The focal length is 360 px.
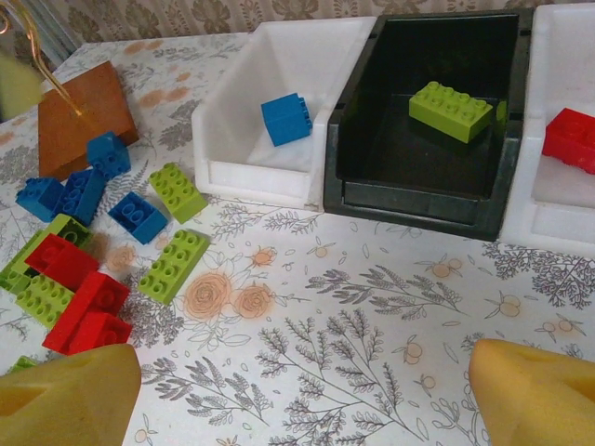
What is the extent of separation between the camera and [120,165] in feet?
1.316

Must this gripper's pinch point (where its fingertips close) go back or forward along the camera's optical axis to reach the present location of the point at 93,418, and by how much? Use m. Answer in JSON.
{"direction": "back", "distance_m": 0.019}

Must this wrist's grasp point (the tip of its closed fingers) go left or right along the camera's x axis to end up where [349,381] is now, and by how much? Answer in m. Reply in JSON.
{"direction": "right", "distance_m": 0.030}

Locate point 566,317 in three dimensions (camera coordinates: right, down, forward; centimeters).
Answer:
(16.3, 5.8, 21.9)

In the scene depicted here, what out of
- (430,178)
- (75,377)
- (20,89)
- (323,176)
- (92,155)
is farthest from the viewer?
(92,155)

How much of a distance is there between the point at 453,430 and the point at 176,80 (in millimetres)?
508

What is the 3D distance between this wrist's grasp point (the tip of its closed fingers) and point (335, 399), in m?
0.153

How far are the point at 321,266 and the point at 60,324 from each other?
202 millimetres

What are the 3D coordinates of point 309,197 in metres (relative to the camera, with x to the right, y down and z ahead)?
(0.007, -0.019, 0.276)

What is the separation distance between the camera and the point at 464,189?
28.7 centimetres

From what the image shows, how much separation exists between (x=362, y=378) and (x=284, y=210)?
0.154 meters

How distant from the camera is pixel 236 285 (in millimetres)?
290

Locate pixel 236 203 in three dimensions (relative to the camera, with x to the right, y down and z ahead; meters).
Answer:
(-0.060, -0.018, 0.341)

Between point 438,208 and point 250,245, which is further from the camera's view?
point 250,245

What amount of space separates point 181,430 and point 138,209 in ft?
0.652

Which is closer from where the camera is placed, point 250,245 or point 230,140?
point 250,245

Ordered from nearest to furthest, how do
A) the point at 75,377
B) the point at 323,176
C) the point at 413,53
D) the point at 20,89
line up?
the point at 75,377 → the point at 20,89 → the point at 323,176 → the point at 413,53

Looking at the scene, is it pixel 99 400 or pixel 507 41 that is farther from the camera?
pixel 507 41

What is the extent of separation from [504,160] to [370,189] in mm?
85

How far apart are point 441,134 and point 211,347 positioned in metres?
0.263

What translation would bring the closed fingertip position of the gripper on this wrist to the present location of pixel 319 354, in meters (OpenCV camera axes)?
(0.012, 0.053, 0.150)

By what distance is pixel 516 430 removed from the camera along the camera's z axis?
3.01 inches

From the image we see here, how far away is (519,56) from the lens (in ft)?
0.809

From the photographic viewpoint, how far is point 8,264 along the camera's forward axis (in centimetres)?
34.9

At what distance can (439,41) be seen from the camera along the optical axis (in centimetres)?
30.9

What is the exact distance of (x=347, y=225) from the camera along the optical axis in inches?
11.69

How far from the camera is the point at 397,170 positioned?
313 mm
